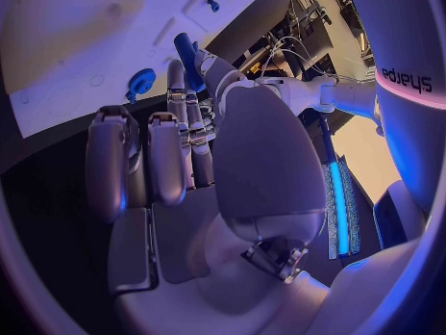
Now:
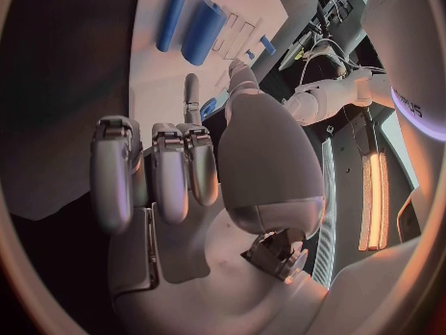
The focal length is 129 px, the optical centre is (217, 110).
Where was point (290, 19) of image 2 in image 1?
[264, 0]
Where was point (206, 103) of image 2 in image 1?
[137, 74]
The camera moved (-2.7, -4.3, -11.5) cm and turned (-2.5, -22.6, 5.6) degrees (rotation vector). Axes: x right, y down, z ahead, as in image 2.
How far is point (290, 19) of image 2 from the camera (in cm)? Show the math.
Match in image 1: (264, 0)
Lens distortion: too large to triangulate
Depth by eye ≈ 34.4 cm
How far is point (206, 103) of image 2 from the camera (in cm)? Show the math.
Match in image 1: (137, 74)
Lens distortion: too large to triangulate
Depth by eye ≈ 37.3 cm
